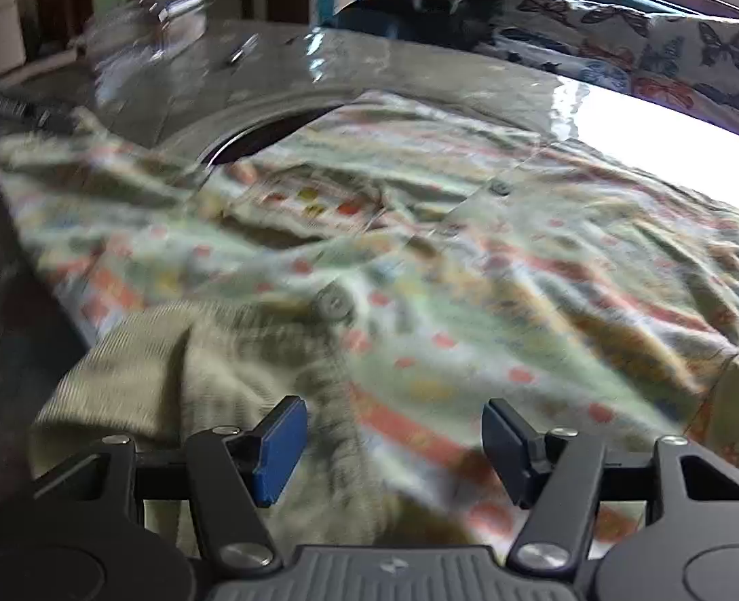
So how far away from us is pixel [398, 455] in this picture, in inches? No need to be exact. Approx. 6 in
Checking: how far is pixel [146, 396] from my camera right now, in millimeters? Approx. 156 mm
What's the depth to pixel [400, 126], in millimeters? Approx. 389 mm
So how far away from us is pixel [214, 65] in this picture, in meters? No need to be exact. Approx. 0.52 m
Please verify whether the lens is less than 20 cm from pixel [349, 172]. No
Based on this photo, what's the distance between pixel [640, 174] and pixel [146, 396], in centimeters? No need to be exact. Approx. 35 cm
